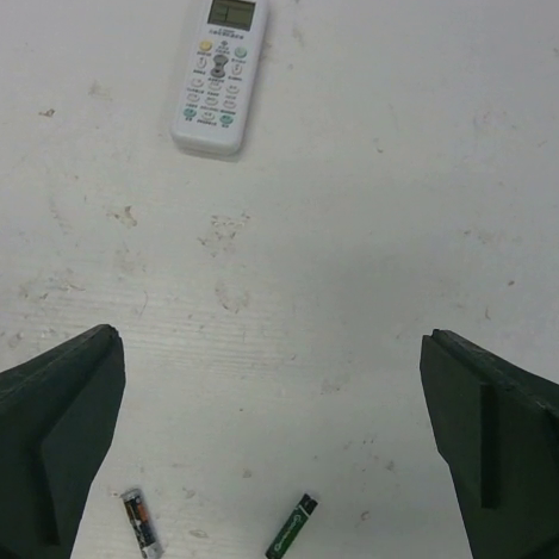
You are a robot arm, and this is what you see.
Q1. If the image is given a quarter turn counterclockwise, would the remote at (206, 129) end up below or above the green-black battery at (302, 511)?
A1. Below

Q2. If the camera were pointing due south, would the green-black battery at (302, 511) be west or east of the remote at (206, 129)?
A2. West

